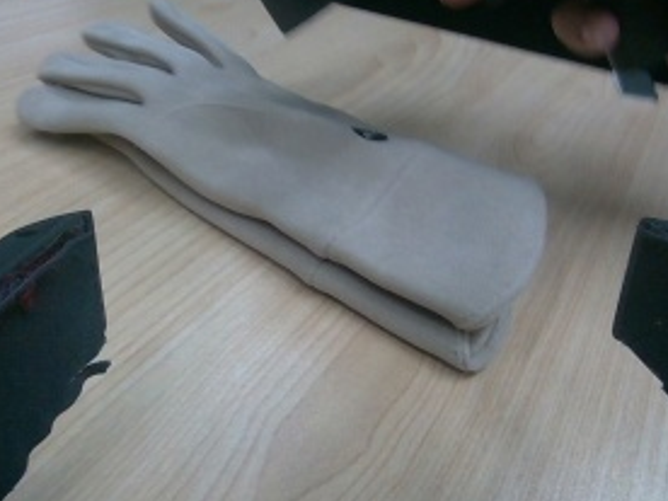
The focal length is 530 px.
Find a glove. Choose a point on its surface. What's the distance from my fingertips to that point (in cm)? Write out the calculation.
Where the fingertips would meet: pixel (354, 250), depth ≈ 11.4 cm
Glove: pixel (405, 228), depth ≈ 17.8 cm
Forward = object depth - fingertip depth = 17.8 - 11.4 = 6.4 cm
Right of the fingertips ≈ 2.3 cm
Down from the fingertips ≈ -0.3 cm
Straight-line distance = √(forward² + right² + down²) = √(6.4² + 2.3² + (-0.3)²) = 6.8 cm
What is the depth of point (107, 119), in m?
0.232
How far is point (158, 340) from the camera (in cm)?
16.4
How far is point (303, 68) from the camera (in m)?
0.342
